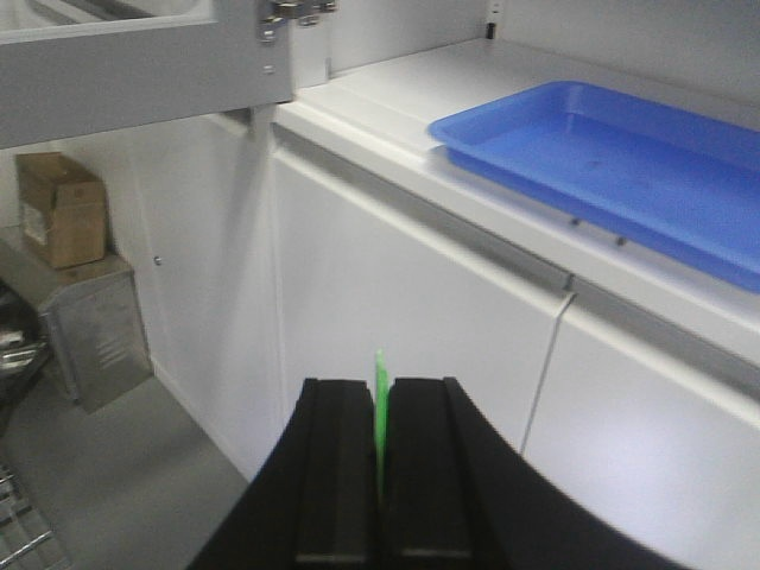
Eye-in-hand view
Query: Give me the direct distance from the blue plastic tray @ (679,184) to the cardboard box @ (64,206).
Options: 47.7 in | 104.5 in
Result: 47.7 in
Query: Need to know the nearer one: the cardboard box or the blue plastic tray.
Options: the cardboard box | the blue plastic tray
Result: the blue plastic tray
